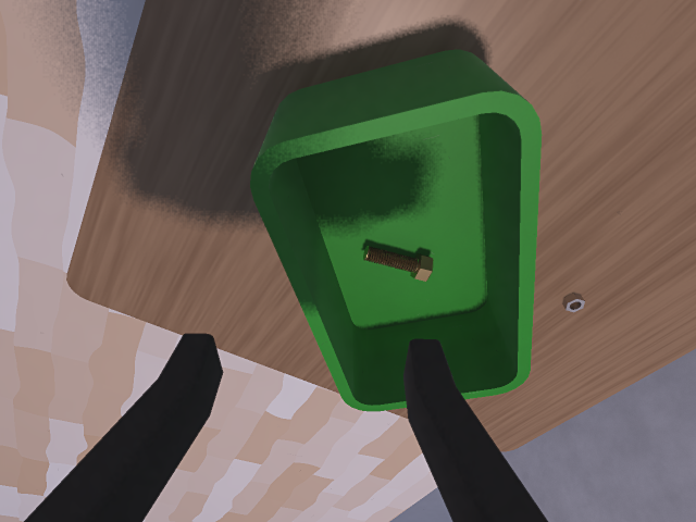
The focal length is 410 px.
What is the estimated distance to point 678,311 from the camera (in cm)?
24.5

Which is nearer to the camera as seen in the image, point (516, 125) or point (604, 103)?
point (516, 125)

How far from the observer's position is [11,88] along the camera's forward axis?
0.542 ft

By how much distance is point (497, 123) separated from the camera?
14.4 cm

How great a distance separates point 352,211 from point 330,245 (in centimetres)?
2.3

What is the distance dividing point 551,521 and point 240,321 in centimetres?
64.2

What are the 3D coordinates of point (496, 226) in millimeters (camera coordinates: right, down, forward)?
(64, -15, 177)

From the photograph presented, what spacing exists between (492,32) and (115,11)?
0.455ft

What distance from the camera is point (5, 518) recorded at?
435 mm

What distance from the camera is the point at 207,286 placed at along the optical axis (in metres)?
0.231

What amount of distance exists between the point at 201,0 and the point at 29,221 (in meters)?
0.142

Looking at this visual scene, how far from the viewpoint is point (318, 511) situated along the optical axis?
42.8cm

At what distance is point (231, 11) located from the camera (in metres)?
0.148

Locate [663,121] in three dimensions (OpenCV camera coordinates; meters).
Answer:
(0.135, -0.060, 0.174)

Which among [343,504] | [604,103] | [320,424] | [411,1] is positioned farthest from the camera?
[343,504]

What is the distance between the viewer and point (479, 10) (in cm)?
14.9

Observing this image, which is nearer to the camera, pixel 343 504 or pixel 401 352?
pixel 401 352
